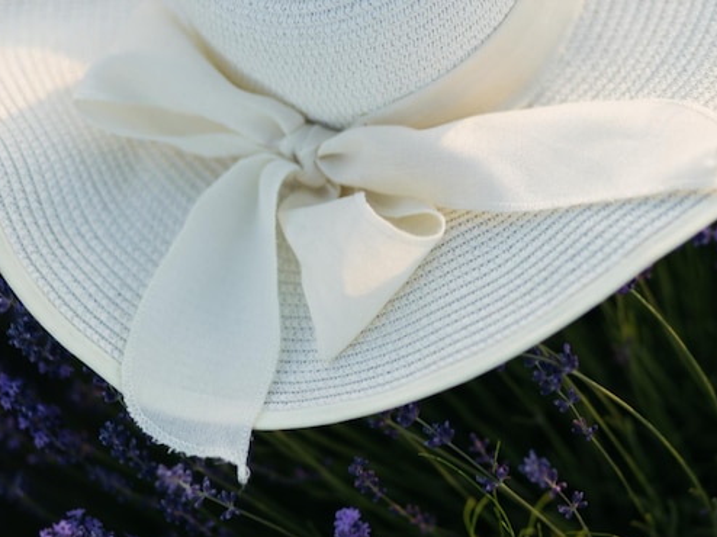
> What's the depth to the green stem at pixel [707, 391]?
Approx. 84.1 centimetres.
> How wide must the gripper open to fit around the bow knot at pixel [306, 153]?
Approx. 2.7 centimetres.
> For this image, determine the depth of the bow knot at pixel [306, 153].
Approx. 81.1 centimetres.
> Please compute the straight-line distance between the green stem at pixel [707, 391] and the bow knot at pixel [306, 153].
Approx. 22.3 centimetres.
